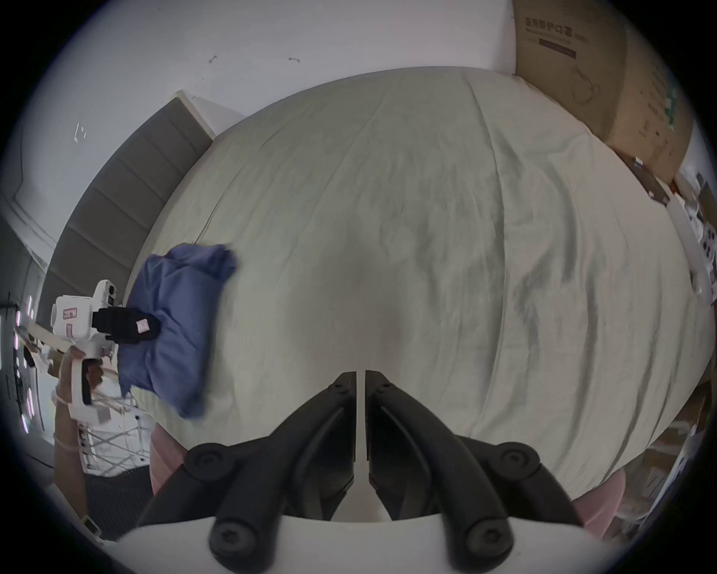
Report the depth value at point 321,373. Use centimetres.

17.3 cm

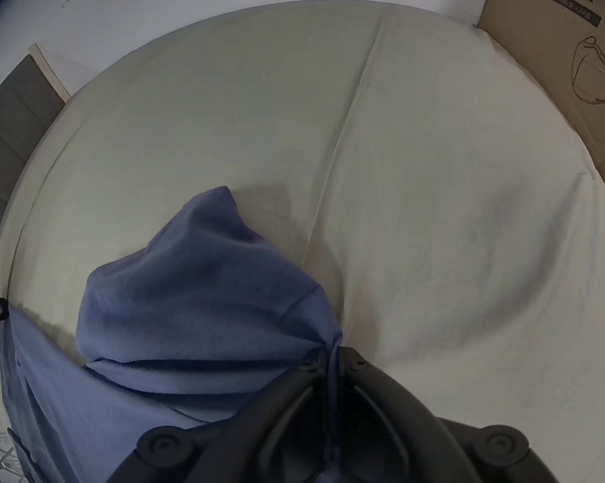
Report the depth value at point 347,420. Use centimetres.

7.3 cm

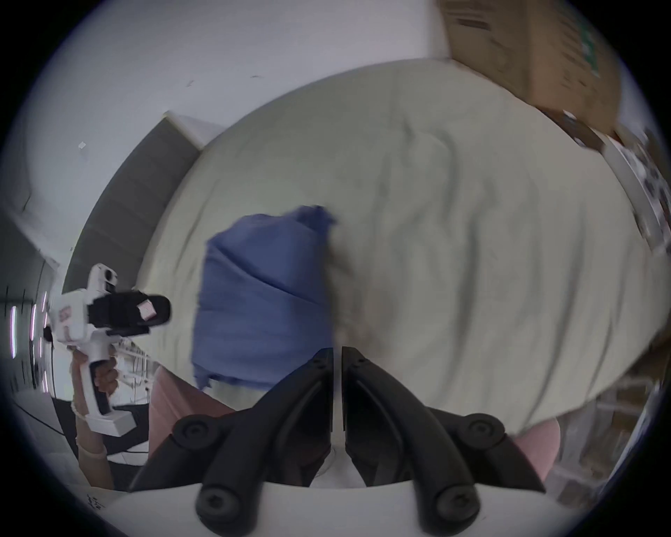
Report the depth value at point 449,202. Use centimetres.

21.0 cm

